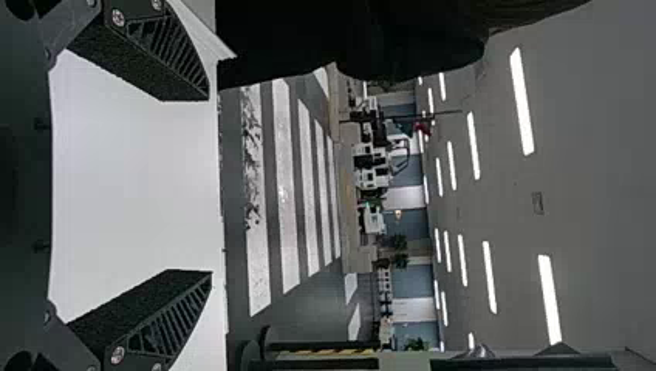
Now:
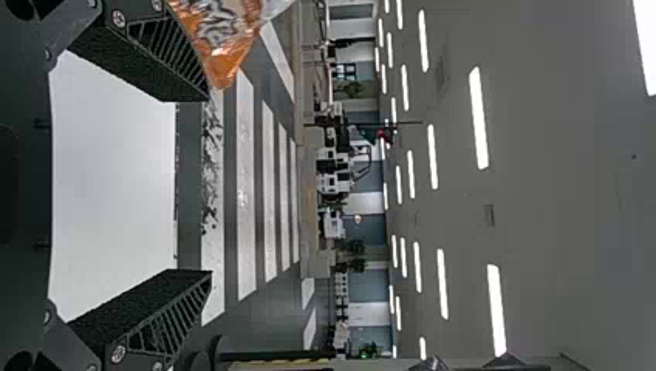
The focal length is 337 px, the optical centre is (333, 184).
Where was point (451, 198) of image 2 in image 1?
[495, 188]
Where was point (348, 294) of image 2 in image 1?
[392, 290]
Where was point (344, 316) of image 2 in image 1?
[388, 311]
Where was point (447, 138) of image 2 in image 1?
[489, 126]
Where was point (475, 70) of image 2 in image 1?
[516, 51]
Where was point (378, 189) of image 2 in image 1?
[418, 183]
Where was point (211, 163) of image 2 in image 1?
[251, 161]
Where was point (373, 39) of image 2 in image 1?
hidden
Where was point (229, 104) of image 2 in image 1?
[266, 104]
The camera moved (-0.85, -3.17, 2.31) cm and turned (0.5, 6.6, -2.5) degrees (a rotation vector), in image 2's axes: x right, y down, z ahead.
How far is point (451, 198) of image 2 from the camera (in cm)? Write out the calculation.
Same point in image 1: (495, 188)
Lens distortion: small
Corrected for the turn = (495, 188) rotated by (-0.5, -6.6, 2.5) degrees = (449, 197)
Shift in x = 449 - 451 = -2 px, too small to triangulate
Estimated depth ~ 559.6 cm
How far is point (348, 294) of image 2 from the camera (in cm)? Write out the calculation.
Same point in image 1: (392, 290)
Lens distortion: small
Corrected for the turn = (392, 290) rotated by (-0.5, -6.6, 2.5) degrees = (348, 293)
Shift in y = 293 - 294 = -1 px, too small to triangulate
Estimated depth ~ 1488.6 cm
